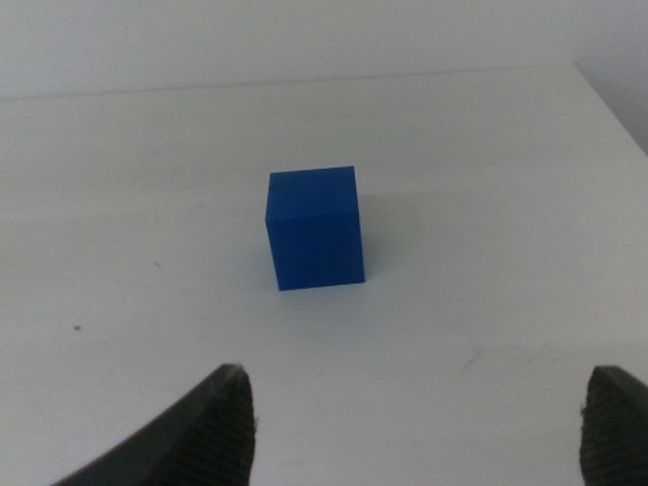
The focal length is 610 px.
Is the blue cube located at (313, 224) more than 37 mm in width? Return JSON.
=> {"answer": true}
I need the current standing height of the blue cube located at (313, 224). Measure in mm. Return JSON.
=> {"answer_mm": 52}
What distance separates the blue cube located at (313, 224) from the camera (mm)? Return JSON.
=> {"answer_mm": 329}
